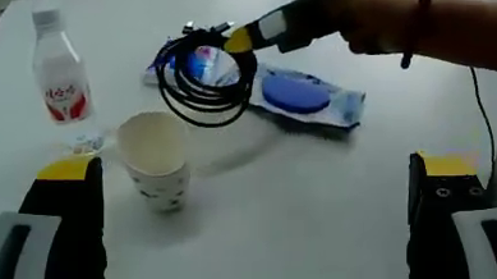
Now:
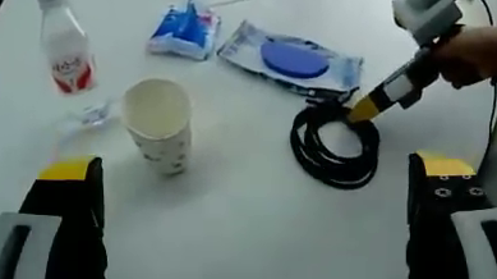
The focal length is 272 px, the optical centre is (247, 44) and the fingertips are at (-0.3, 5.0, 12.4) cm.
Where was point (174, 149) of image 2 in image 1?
[172, 185]
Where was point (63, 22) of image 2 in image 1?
[58, 46]
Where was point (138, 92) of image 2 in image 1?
[134, 126]
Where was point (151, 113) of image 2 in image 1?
[149, 149]
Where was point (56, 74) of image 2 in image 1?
[49, 101]
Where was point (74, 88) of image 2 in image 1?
[67, 117]
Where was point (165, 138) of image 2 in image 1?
[163, 175]
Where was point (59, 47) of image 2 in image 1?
[53, 73]
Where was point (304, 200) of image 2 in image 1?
[306, 236]
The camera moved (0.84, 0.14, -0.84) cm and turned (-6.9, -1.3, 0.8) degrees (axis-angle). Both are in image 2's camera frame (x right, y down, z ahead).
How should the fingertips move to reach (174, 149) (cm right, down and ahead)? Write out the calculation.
Same point in image 1: (172, 185)
Lens distortion: too large to triangulate
Depth ≈ 21.7 cm
Right of the camera ≈ -6.3 cm
Down from the camera ≈ 9.0 cm
Offset = (right, down, depth) - fingertips = (-6.3, 9.0, 21.7) - (-0.3, 5.0, 12.4) = (-6.0, 4.0, 9.3) cm
Would the fingertips close on that exact spot? no
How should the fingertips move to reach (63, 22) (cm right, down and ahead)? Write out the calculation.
Same point in image 1: (58, 46)
Lens distortion: too large to triangulate
Depth ≈ 21.8 cm
Right of the camera ≈ -17.8 cm
Down from the camera ≈ -2.2 cm
Offset = (right, down, depth) - fingertips = (-17.8, -2.2, 21.8) - (-0.3, 5.0, 12.4) = (-17.5, -7.2, 9.4) cm
Would the fingertips close on that exact spot? no
